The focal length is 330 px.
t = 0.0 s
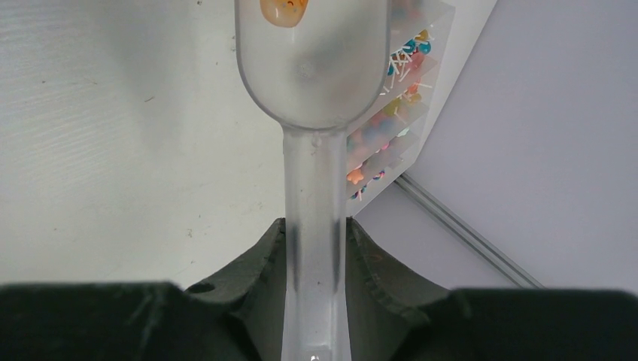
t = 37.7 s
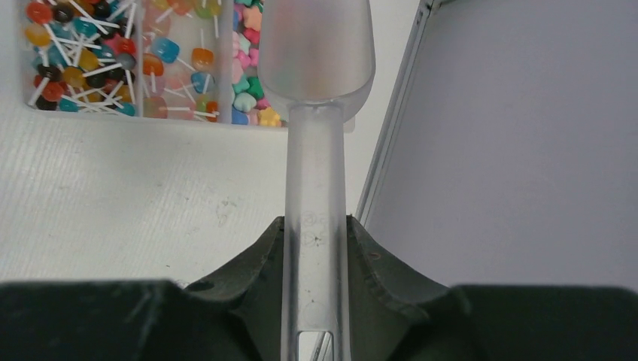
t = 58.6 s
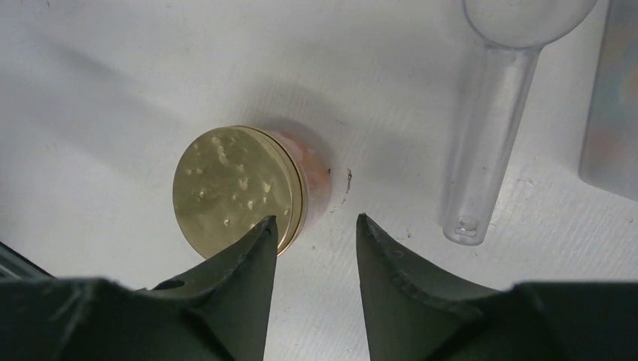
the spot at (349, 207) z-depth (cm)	23.5
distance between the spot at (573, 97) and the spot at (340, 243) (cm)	17.0
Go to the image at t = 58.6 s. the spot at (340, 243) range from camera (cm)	24.1
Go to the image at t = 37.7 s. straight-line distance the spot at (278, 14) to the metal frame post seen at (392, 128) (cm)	38.3
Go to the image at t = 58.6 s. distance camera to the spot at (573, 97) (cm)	18.4
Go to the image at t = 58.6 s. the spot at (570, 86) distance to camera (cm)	18.4
